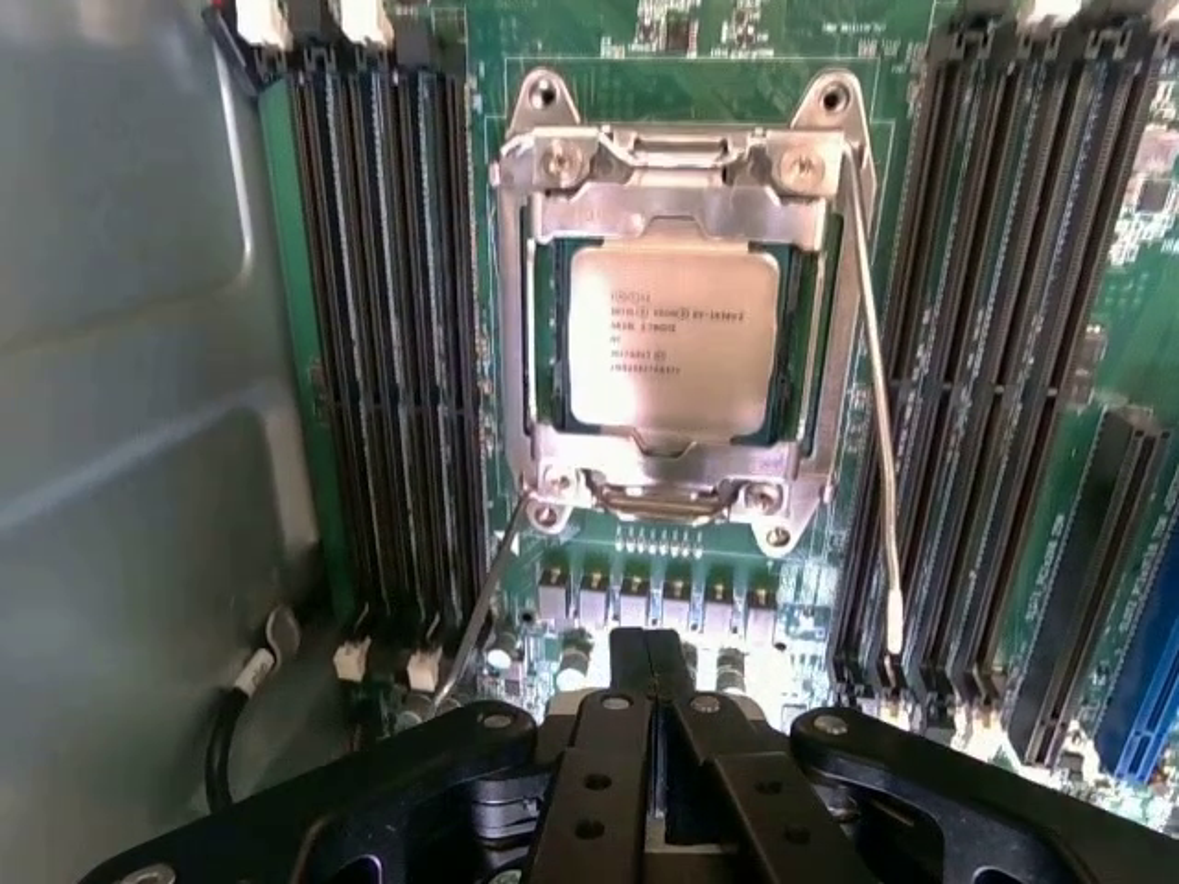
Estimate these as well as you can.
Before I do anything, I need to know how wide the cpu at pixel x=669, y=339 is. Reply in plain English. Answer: The physical width of the cpu at pixel x=669, y=339 comes out to 4.4 cm.
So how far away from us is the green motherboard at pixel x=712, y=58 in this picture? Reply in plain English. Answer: Seen from the camera, the green motherboard at pixel x=712, y=58 lies at a depth of 13.9 cm.
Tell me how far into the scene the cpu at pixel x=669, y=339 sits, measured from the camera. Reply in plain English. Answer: The cpu at pixel x=669, y=339 has a depth from the camera of 15.3 cm.
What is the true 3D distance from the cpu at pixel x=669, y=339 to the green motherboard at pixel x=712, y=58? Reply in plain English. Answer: Taking depth into account, the cpu at pixel x=669, y=339 and the green motherboard at pixel x=712, y=58 are 5.5 cm apart.
